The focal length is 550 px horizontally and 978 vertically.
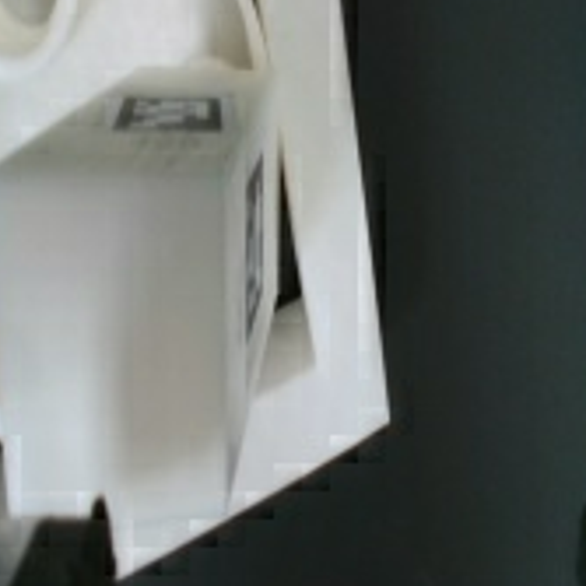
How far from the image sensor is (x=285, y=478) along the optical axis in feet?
0.572

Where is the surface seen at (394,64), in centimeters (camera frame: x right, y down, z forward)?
(3.4, -4.2, 18.1)

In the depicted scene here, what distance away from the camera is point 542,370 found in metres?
0.217

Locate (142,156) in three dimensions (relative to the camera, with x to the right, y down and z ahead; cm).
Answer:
(-2.5, -1.3, 9.2)

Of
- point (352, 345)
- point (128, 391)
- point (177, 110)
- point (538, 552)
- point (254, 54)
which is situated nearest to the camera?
point (128, 391)

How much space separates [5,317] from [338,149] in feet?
0.297

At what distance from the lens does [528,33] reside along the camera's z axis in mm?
186

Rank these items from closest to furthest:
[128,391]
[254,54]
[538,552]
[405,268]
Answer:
[128,391]
[254,54]
[405,268]
[538,552]

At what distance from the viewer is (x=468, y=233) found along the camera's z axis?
0.199m

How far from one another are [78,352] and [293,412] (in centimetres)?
8.8

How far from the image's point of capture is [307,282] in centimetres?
16.1

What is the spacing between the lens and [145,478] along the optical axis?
0.315ft

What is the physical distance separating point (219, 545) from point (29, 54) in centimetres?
11.9

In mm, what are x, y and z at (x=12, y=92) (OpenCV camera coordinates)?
(-79, -32, 159)

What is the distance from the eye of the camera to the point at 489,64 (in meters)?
0.186

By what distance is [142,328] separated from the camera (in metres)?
0.090

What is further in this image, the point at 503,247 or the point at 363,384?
the point at 503,247

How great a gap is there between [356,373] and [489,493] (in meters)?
0.089

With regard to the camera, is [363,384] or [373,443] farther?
[373,443]

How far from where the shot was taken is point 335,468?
213 mm

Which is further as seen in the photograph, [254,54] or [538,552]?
[538,552]

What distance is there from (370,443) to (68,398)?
0.460ft

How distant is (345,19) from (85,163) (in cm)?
10.8
